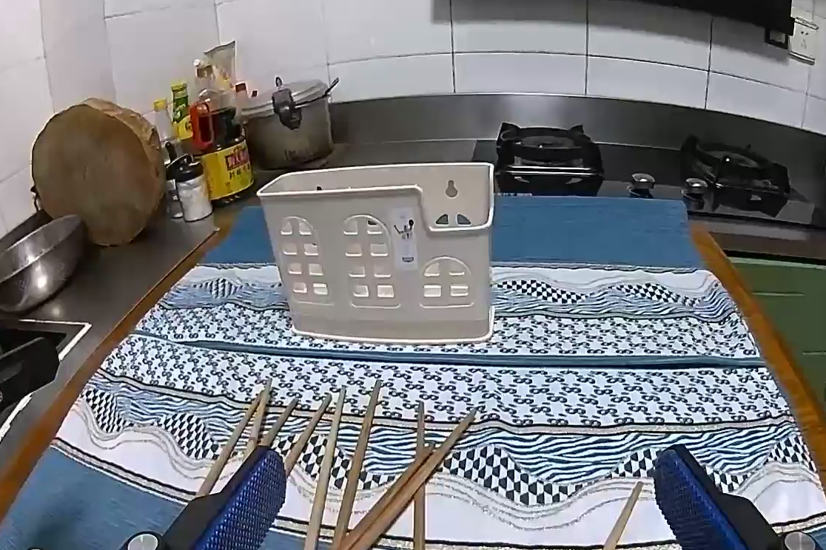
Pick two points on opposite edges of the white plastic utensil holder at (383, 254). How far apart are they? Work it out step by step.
Physical span ≈ 15.7 cm
Opposite edges: (374, 165), (379, 341)
Apparent span = √((379 - 374)² + (341 - 165)²) = 176 px
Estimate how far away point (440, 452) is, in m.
0.306
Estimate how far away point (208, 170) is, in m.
0.760
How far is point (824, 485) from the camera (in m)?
0.249
